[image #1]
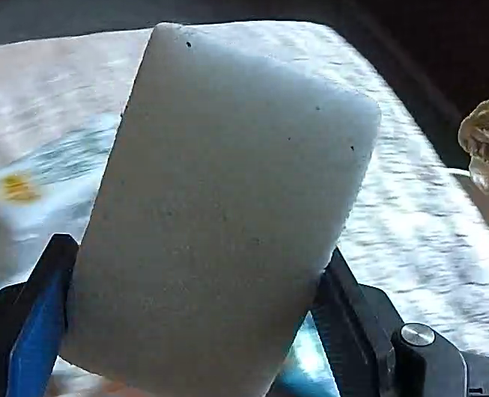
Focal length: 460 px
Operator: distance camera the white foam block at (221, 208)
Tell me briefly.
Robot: Approximately 0.099 metres.
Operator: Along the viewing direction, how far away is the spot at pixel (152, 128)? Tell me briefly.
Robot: 0.095 metres from the camera.
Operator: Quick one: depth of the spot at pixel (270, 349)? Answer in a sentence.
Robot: It's roughly 0.106 metres from the lens.
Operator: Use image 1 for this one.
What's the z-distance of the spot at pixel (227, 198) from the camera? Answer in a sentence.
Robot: The depth is 0.098 metres.
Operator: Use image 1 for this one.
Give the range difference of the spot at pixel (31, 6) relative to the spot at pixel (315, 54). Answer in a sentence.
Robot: The gap is 0.635 metres.
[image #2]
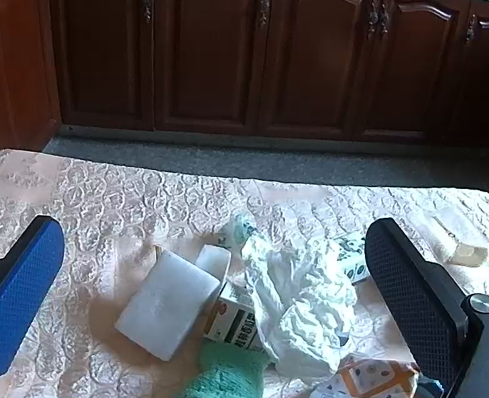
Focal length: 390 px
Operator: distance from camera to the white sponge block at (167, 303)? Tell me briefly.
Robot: Around 0.302 metres.
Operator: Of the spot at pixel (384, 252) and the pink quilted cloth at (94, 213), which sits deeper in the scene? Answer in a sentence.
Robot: That would be the pink quilted cloth at (94, 213).
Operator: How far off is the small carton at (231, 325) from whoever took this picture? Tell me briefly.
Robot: 0.302 metres, roughly.
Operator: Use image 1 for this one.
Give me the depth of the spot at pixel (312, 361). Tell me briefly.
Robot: 0.237 metres or so.
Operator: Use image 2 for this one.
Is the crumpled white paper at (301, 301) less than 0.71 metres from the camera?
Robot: yes
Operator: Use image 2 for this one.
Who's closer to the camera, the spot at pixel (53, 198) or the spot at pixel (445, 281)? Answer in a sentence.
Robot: It looks like the spot at pixel (445, 281) is nearer.
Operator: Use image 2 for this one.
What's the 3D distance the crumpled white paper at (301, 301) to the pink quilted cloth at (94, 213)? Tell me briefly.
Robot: 0.259 metres
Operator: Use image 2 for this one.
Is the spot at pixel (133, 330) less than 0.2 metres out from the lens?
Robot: no
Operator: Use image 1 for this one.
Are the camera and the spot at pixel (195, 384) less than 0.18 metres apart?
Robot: yes
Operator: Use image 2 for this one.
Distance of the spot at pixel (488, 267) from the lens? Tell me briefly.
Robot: Roughly 0.409 metres from the viewpoint.
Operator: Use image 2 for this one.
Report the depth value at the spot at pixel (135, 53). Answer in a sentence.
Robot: It's about 1.196 metres away.
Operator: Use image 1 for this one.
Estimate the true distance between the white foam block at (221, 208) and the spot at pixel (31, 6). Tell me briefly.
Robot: Around 1.246 metres.
